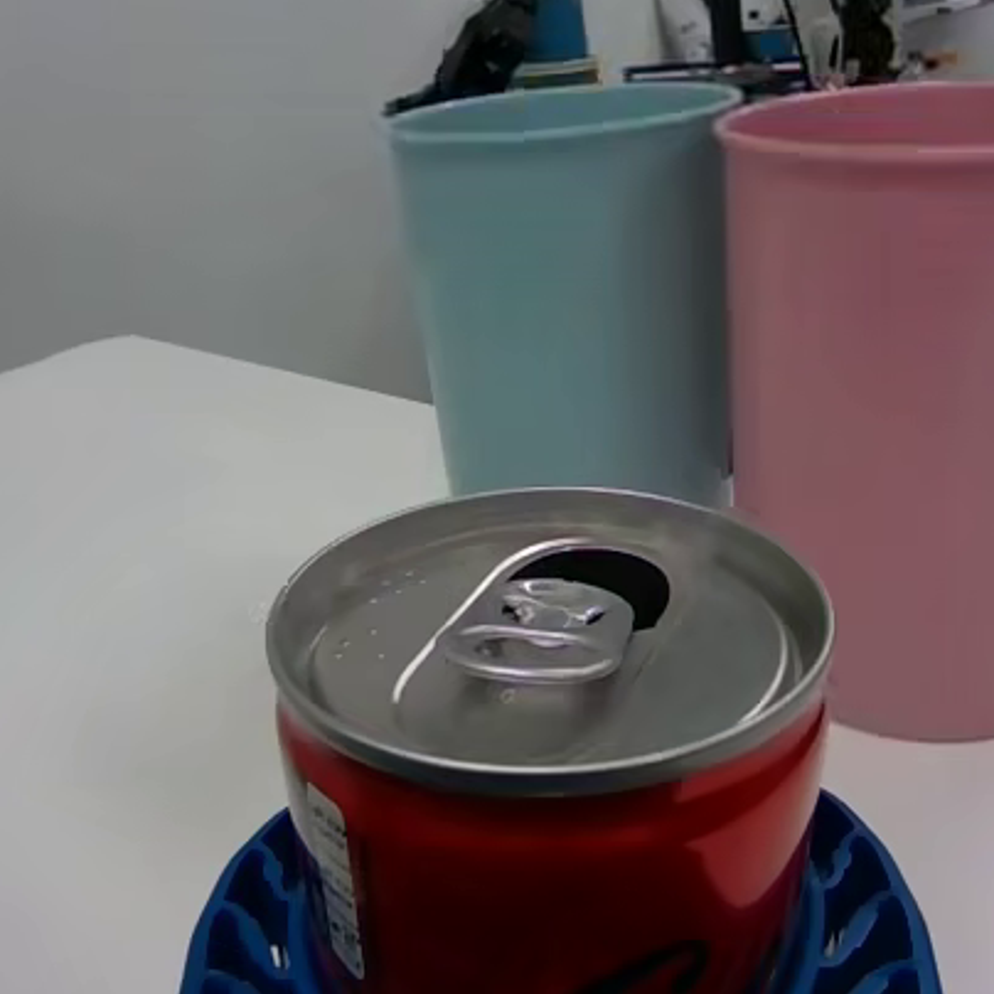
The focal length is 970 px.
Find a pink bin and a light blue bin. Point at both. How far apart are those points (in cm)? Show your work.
Pink bin: at (946, 360), depth ≈ 29.8 cm
Light blue bin: at (564, 284), depth ≈ 39.8 cm
Gap across the image ≈ 12.4 cm
Depth gap = 39.8 − 29.8 = 10.0 cm
Distance = √(gap across the image² + depth gap²) = √(12.4² + 10.0²) = 15.9 cm
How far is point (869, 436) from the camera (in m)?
0.322
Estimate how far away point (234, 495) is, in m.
0.608
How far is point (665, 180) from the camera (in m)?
0.389
